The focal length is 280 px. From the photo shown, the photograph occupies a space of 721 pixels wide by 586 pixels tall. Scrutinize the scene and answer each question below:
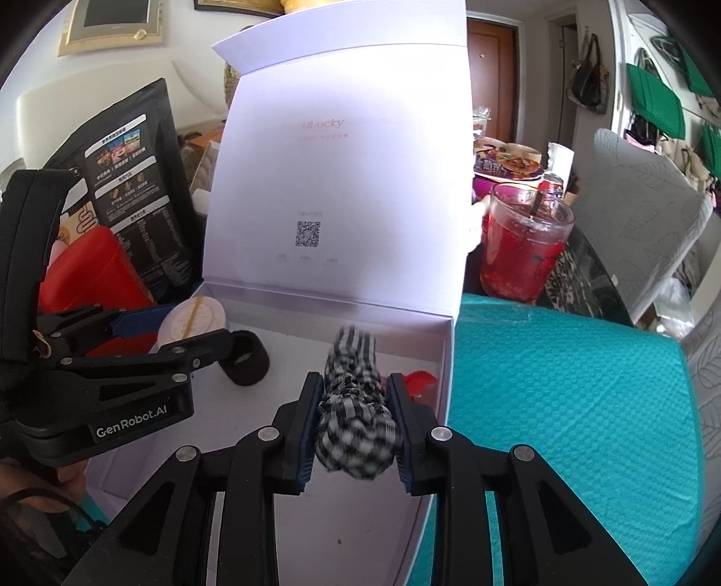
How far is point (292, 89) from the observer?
18.0cm

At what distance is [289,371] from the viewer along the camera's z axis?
21.9 centimetres

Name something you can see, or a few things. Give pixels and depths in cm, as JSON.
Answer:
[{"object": "black cylinder", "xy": [247, 361], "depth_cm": 20.0}, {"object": "teal padded mat", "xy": [563, 406], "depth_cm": 16.3}]

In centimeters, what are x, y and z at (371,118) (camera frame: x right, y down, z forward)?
(1.2, -13.6, 16.6)

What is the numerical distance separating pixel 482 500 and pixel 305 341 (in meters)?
0.20

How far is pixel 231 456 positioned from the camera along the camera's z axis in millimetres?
67

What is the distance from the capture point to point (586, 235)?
0.50 metres

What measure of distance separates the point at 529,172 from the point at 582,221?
18.72 inches

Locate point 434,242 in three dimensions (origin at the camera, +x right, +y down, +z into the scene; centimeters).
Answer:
(5.1, -4.2, 16.9)

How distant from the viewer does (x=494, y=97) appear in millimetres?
2341

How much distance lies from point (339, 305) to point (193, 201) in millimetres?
217

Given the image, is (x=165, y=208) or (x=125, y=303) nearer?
(x=125, y=303)

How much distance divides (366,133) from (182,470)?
210mm

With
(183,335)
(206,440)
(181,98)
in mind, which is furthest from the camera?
(181,98)

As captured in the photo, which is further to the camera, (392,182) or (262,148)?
(262,148)

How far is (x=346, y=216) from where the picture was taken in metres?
0.18

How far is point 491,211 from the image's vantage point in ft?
0.72

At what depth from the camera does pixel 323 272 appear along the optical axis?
195 mm
